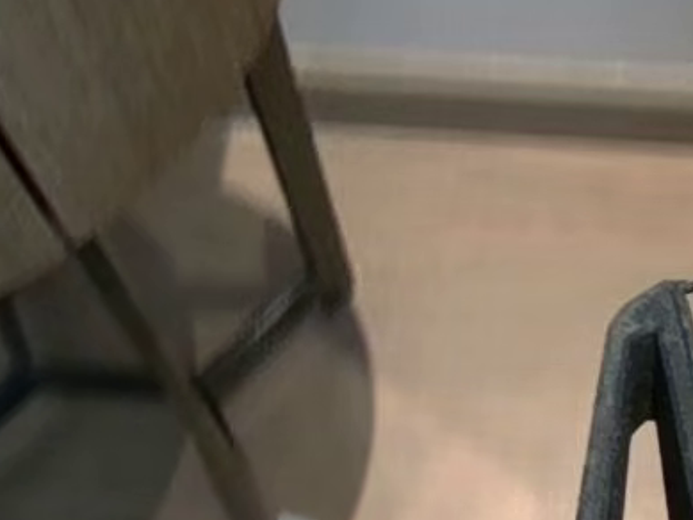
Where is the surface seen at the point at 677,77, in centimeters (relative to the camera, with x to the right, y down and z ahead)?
(27.6, -15.1, 92.7)

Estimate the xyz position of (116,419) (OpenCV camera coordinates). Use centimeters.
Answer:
(-17.8, 12.9, 94.9)

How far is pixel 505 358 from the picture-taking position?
0.922 metres

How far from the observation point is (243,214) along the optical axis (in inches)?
39.40

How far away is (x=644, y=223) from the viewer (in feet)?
3.187

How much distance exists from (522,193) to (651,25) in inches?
7.69

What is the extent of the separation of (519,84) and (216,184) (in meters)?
0.274

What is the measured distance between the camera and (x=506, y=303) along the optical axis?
3.115ft

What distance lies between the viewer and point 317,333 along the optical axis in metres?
0.964

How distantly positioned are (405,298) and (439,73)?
19.4cm

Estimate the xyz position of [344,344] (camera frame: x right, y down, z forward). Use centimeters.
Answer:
(0.3, 7.1, 95.4)

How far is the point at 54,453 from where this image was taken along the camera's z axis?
942mm

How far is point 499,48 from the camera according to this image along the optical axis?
95.9cm

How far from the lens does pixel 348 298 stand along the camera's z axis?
0.959 metres

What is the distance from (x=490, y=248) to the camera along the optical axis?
0.984m
